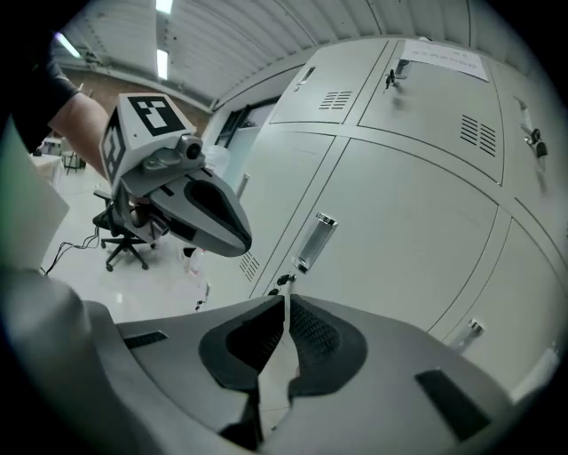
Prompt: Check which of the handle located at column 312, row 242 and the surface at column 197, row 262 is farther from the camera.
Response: The surface at column 197, row 262.

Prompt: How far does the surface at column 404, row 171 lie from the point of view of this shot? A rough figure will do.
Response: ~154 mm.

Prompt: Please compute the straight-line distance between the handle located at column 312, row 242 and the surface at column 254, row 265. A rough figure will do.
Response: ~174 mm.

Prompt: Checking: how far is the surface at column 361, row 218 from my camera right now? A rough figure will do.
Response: ~191 mm.

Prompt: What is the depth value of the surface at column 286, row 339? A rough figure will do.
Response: ~248 mm.

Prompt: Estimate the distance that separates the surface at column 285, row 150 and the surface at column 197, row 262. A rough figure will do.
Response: ~1419 mm.

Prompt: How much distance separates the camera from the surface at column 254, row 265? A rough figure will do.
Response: ~332 mm.

